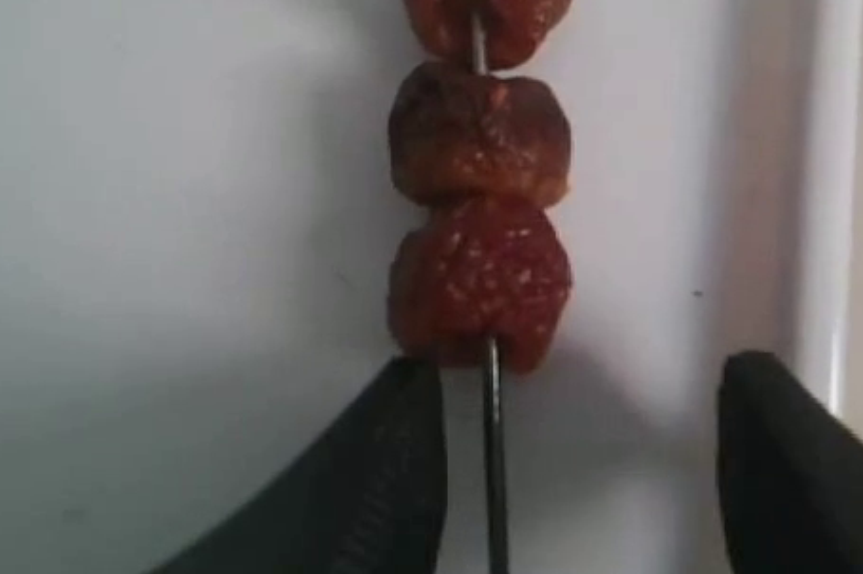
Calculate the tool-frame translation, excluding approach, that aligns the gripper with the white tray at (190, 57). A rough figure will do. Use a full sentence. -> To line the gripper up with the white tray at (190, 57) in its own frame, it should move 0.06m left and 0.04m up.
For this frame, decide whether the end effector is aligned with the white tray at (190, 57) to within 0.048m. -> no
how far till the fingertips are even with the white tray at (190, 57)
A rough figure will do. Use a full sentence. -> Ignoring sideways offset, the white tray at (190, 57) is ahead of the fingertips along the gripper's axis by 0.04m.
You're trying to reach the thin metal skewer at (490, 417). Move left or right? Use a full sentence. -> The lateral correction needed for the thin metal skewer at (490, 417) is to the left.
